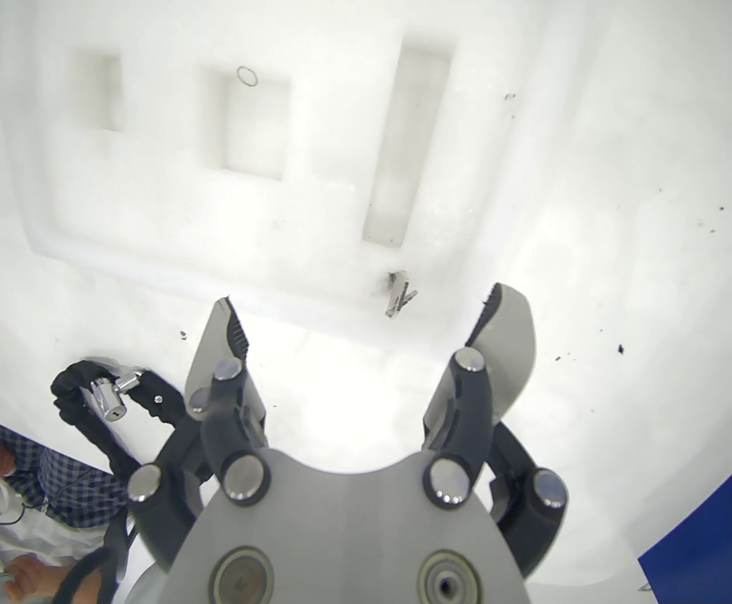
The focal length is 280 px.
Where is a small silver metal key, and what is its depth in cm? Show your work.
Position in the image: (400, 294)
Endpoints: (400, 310), (403, 270)
Size in pixels = sqrt((403 - 400)^2 + (310 - 270)^2) = 40 px
True size: about 2.3 cm
Distance = focal length * true size / size in pixels = 280 * 2.3 / 40 = 16.1 cm
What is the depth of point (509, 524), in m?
0.07
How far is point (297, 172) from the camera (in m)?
0.15
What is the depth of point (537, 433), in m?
0.23
